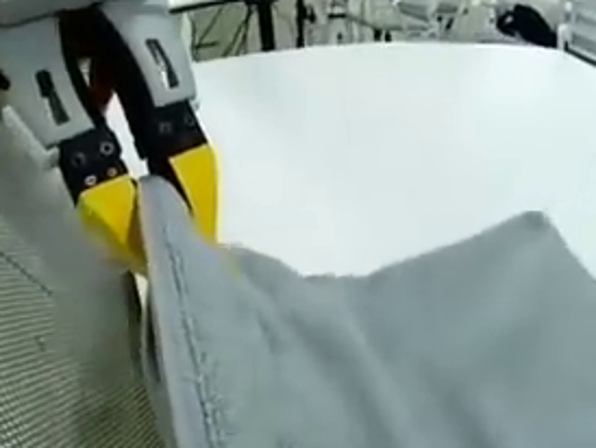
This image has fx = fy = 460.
[INFO] camera range to the table at column 436, row 120: 578 mm
[INFO] the spot at pixel column 512, row 440 distance from viewpoint: 214 mm
[INFO] the towel at column 436, row 381 / the table at column 436, row 120 distance: 415 mm
[INFO] the spot at pixel column 560, row 129 range from camera: 597 mm
[INFO] closer to viewer the spot at pixel column 553, row 118 vs the towel at column 436, row 381: the towel at column 436, row 381
